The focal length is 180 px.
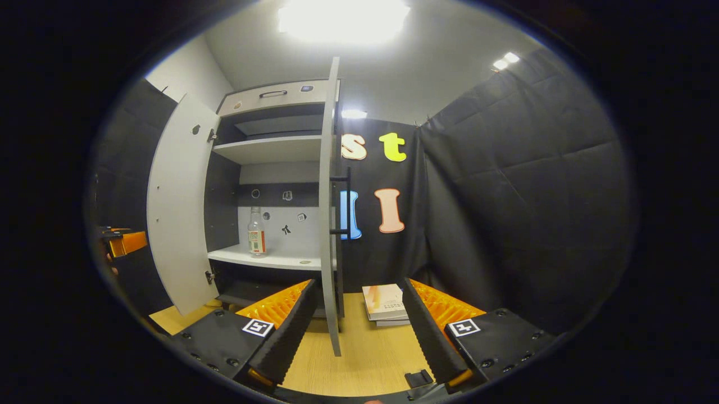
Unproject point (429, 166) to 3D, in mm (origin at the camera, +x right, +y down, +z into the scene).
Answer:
(499, -310, 1154)

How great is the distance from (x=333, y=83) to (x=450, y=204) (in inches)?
36.90

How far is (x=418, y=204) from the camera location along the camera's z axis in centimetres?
115.4

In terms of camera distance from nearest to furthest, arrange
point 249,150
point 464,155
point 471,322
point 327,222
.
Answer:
point 471,322, point 327,222, point 249,150, point 464,155

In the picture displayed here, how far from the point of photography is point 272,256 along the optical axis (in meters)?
0.559

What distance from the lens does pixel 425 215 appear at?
1.123 m

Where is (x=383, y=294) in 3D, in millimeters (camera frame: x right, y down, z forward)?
(105, 442, 680)

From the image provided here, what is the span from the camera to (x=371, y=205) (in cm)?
106.6

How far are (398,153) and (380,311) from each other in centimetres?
112.2

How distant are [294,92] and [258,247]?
0.658 metres

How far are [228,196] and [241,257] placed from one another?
0.324 meters

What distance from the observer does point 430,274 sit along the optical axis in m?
1.016

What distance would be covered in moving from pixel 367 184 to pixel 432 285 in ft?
2.845

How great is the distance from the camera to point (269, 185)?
0.720m

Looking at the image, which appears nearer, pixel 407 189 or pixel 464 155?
pixel 464 155

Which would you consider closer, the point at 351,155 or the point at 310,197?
the point at 310,197

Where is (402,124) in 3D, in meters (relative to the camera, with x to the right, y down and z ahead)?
(0.356, -0.762, 1.292)

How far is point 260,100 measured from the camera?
1.657 ft

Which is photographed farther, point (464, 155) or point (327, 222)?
point (464, 155)

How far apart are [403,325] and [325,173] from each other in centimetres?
70.9

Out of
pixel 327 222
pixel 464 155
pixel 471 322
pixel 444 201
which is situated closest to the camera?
pixel 471 322

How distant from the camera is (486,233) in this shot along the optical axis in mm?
684

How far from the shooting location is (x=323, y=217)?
26.6 cm
